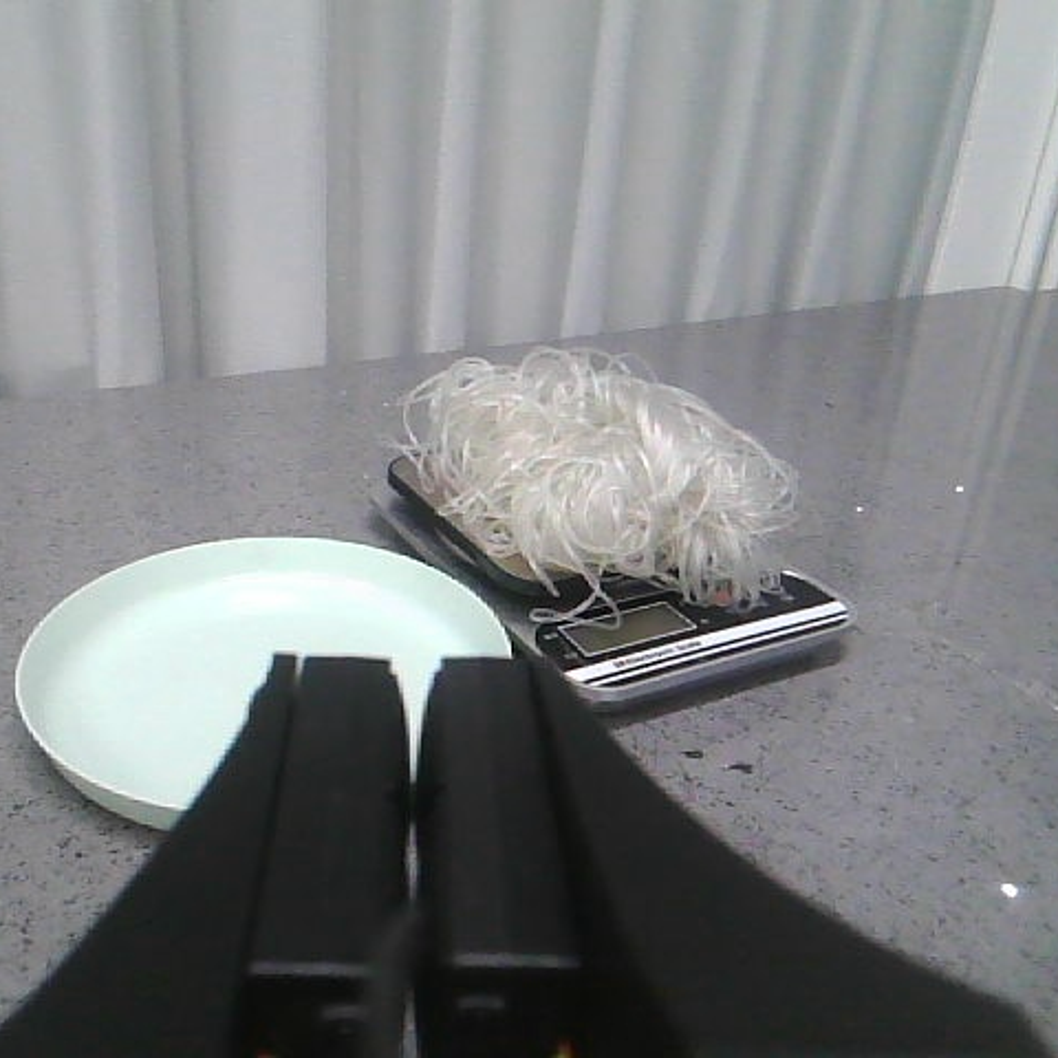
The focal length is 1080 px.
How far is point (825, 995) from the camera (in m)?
0.06
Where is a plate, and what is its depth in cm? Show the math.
Position in the image: (139, 673)
Edges: (26, 728), (483, 601)
Apparent span = sqrt((483 - 26)**2 + (728 - 601)**2) = 474 px
Physical span ~ 18.3 cm
Depth = focal length * physical span / apparent span = 1080 * 18.3 / 474 = 41.7 cm
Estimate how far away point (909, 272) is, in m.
1.11
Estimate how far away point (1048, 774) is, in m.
0.40
